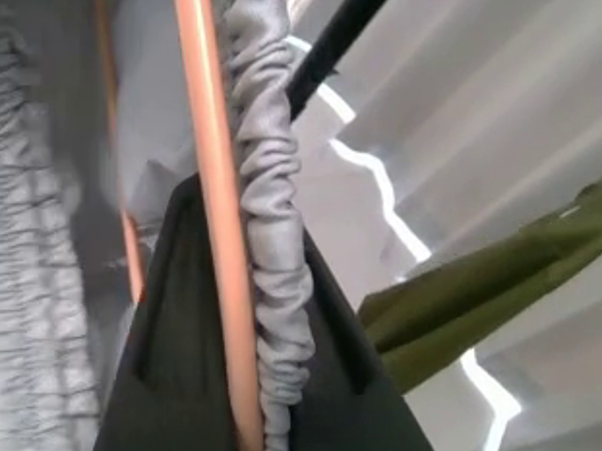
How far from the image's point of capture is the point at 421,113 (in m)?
1.613

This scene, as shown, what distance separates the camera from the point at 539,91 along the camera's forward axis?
137.1cm

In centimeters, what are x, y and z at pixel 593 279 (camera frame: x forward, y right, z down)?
(130.5, 54.0, 10.1)

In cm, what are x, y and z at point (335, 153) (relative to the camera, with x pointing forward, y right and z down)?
(172.9, 8.7, -19.4)

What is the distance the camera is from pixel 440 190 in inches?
62.51

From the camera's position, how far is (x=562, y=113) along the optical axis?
1344mm

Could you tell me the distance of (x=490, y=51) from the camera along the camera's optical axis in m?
1.447

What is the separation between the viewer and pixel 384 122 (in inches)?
65.66

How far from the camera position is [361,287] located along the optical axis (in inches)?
60.31

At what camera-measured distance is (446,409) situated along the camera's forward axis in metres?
1.468

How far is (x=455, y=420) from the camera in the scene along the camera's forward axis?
147.5 cm

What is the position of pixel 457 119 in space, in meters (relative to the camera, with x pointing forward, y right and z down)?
(1.534, 0.352, -0.248)
